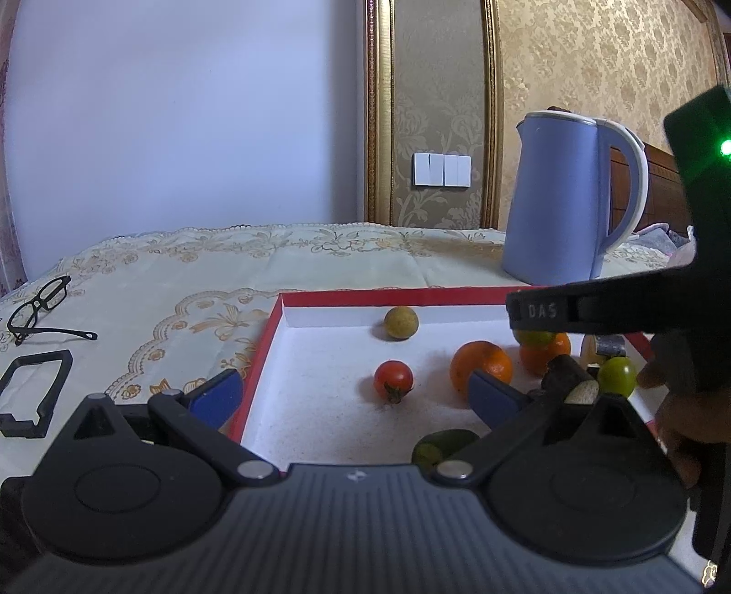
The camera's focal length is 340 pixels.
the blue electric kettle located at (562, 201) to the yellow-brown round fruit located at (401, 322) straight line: 0.265 metres
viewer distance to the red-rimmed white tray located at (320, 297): 0.304 metres
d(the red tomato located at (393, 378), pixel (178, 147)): 0.911 metres
